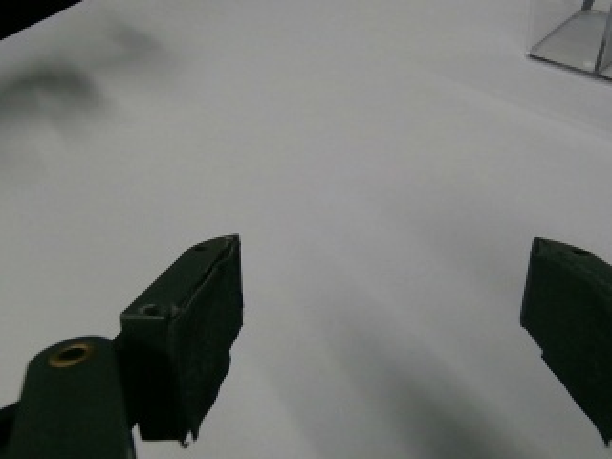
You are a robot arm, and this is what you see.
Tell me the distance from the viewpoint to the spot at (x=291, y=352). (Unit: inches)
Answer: 6.2 inches
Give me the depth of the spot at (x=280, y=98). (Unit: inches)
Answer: 10.6 inches
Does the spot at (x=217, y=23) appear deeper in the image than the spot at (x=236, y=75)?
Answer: Yep
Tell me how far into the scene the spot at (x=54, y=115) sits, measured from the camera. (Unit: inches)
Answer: 13.9 inches
